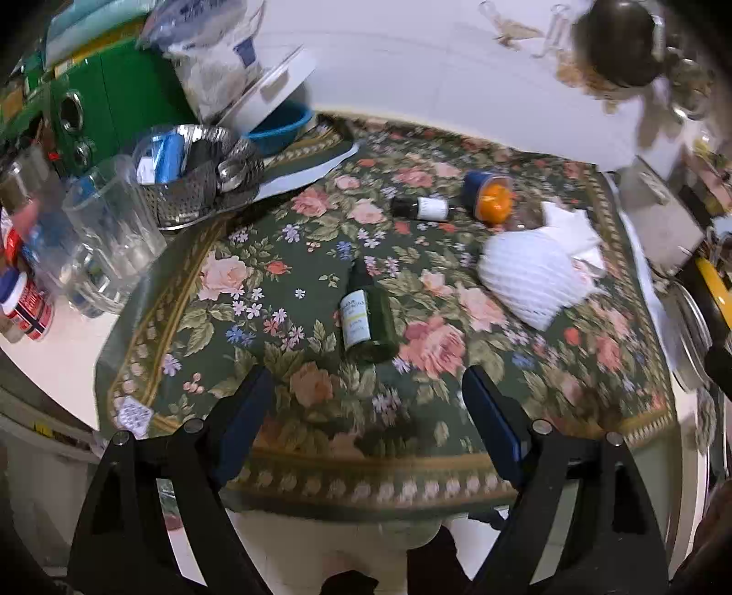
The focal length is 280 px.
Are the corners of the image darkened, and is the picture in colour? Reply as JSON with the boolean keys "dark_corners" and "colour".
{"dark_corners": true, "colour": true}
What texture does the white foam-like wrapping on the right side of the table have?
A netted, mesh-like texture
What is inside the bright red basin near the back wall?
The basin near the back wall is blue, not red, and its contents can't be seen clearly.
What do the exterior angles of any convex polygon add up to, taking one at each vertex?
They always add up to 360 degrees.
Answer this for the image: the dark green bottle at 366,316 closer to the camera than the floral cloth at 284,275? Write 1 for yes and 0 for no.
1
